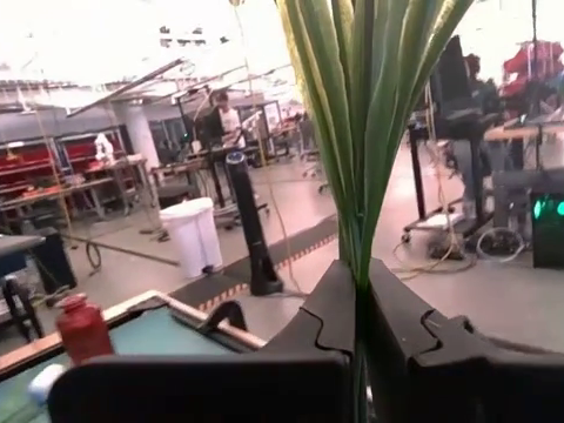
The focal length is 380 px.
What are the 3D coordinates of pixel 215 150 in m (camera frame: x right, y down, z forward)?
(-0.772, -0.717, 4.597)

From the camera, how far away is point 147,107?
4.632m

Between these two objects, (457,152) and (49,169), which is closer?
(457,152)

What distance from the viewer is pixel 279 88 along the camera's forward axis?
4.659 m

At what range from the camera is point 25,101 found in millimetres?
4205

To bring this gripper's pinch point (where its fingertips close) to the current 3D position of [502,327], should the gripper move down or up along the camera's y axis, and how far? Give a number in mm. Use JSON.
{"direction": "down", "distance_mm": 581}

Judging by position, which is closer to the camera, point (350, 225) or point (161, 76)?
point (350, 225)

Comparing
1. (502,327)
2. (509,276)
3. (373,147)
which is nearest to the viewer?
(373,147)

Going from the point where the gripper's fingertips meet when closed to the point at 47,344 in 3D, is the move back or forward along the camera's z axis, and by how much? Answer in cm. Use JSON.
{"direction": "forward", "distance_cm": 56.1}

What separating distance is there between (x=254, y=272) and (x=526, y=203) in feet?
6.494

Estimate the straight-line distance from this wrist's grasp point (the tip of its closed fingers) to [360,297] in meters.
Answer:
0.022

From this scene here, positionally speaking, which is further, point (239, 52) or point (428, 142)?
point (239, 52)

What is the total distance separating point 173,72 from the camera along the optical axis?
448.5cm

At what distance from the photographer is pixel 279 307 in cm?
262.7

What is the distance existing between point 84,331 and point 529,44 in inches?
132.31

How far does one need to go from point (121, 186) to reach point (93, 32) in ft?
5.612

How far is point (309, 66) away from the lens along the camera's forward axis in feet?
0.284

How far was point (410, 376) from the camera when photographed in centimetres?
5.8

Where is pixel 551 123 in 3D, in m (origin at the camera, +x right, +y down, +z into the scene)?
(1.758, -0.573, 2.297)

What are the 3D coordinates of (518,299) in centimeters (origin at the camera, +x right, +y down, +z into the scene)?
(136.6, 50.6, 205.1)

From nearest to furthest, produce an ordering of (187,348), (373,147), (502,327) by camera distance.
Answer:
(373,147) < (187,348) < (502,327)

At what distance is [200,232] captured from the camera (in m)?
3.374

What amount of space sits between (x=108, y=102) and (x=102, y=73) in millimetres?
345

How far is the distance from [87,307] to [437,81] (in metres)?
2.699

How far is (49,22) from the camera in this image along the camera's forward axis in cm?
408.4

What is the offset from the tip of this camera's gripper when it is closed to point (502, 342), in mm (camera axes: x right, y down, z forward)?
(1045, 616, 1619)

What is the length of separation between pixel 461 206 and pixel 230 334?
10.502ft
